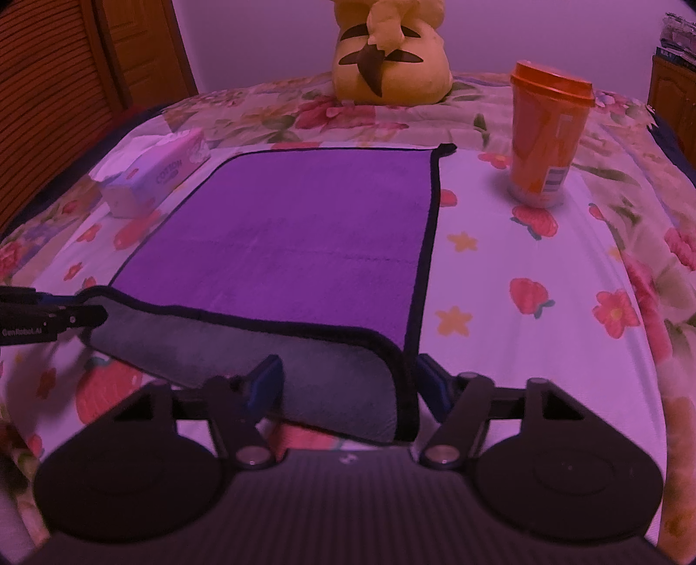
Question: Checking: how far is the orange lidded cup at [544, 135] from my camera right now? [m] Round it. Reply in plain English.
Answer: Somewhere near 0.22 m.

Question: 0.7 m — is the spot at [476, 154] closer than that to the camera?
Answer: Yes

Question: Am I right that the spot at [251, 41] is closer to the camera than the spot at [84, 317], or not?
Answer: No

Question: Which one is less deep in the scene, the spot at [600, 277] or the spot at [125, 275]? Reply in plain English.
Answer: the spot at [600, 277]

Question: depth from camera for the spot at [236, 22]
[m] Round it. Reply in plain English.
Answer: 1.19 m or so.

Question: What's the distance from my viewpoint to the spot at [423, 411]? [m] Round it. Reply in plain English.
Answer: It's 0.16 m away.

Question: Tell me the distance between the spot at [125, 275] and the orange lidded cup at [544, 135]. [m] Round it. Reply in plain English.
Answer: Estimated: 0.41 m.

